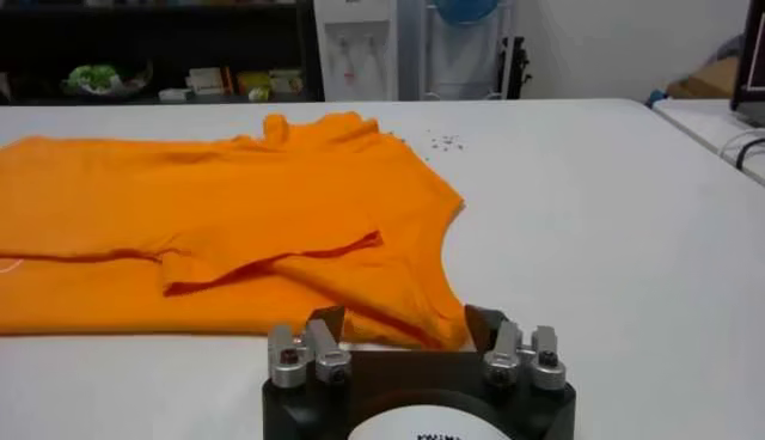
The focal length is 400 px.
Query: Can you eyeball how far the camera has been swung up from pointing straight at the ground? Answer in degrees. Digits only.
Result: 56
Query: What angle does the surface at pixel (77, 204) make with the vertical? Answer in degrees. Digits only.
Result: 90
